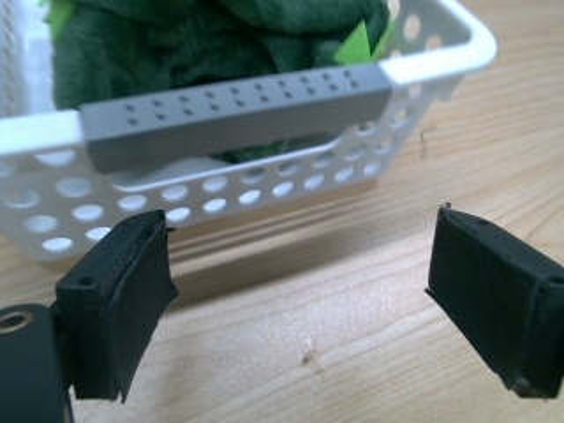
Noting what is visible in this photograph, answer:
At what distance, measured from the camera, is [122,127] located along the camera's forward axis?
0.275 feet

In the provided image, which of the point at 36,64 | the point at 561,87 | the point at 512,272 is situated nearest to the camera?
the point at 512,272

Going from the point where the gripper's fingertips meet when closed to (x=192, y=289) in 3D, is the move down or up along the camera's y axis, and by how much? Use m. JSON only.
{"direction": "down", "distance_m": 0.022}

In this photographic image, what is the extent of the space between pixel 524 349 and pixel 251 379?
0.085m

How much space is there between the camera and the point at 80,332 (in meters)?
0.063

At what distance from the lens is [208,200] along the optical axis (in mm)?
141

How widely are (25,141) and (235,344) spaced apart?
9.1 centimetres

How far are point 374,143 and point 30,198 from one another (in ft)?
0.387

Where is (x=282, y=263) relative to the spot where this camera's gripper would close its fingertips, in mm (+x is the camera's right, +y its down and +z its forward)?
(-3, 13, 40)

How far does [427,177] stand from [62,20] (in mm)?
164

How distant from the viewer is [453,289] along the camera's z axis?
0.305ft

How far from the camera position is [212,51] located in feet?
0.500

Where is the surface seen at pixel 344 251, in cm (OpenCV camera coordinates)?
(2.6, 1.6, 16.1)

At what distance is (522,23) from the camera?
0.948ft

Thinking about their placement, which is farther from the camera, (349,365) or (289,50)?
(289,50)

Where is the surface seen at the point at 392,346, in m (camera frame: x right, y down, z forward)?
(0.040, 0.049, 0.142)

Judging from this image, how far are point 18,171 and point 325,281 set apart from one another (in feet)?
0.358

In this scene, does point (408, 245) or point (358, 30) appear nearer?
point (358, 30)

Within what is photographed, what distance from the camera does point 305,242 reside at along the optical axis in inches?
6.34

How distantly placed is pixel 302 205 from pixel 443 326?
7.4cm

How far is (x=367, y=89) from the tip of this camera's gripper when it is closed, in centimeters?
4.6

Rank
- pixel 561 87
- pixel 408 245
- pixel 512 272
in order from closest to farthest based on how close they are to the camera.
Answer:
pixel 512 272
pixel 408 245
pixel 561 87

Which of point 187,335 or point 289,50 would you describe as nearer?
point 187,335

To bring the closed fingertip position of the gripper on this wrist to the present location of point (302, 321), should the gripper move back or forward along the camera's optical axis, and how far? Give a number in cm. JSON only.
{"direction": "forward", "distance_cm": 2.8}

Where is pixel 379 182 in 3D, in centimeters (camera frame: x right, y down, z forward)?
(4.6, -1.4, 18.5)

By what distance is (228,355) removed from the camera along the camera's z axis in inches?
5.18

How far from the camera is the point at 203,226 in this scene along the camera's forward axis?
159 mm
